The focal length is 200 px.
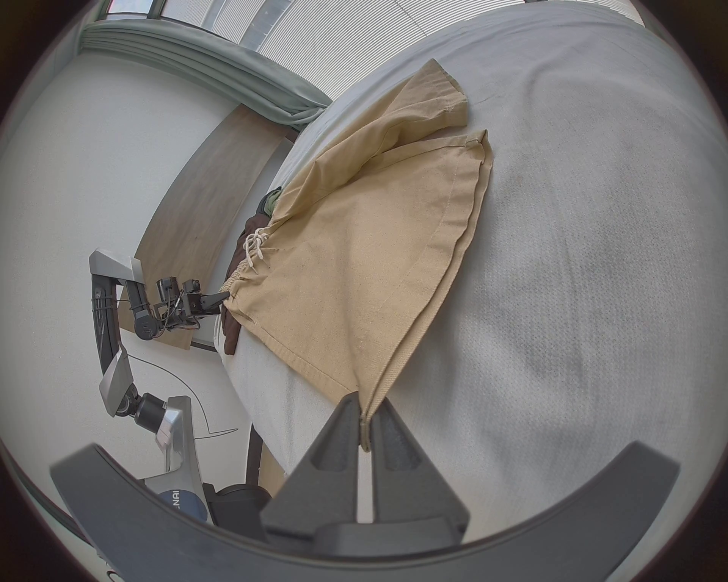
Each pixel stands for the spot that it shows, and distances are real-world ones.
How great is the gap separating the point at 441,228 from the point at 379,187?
104mm

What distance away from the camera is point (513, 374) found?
7.9 cm

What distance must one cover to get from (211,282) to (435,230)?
3.387 ft

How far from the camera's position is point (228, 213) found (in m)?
0.851

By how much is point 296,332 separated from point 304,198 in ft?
0.690

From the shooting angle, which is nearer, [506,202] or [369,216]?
[506,202]

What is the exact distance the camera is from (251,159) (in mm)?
916

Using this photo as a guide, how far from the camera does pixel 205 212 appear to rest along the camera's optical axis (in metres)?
0.770

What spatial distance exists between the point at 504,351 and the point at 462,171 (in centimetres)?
13.0

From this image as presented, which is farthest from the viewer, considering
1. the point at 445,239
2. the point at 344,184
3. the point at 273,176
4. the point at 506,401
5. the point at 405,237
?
the point at 273,176

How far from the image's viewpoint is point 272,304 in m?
0.260

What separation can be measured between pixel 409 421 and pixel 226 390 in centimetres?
114.8

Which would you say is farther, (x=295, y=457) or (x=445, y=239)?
(x=295, y=457)

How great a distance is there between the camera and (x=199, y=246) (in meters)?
0.755

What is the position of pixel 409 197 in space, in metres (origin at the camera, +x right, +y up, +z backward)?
(0.040, 0.083, -0.162)

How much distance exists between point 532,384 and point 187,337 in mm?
1103

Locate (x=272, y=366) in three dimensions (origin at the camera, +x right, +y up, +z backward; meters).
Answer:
(-0.134, -0.109, -0.262)

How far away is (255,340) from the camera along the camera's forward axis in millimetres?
344

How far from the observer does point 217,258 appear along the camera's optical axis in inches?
32.08

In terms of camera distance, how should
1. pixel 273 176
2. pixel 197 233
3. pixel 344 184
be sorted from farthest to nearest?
pixel 273 176 > pixel 197 233 > pixel 344 184

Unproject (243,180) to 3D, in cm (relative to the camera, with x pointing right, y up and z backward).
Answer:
(-66.7, 61.7, -89.6)

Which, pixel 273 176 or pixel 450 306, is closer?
pixel 450 306

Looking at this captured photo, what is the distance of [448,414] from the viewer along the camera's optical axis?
3.72 inches
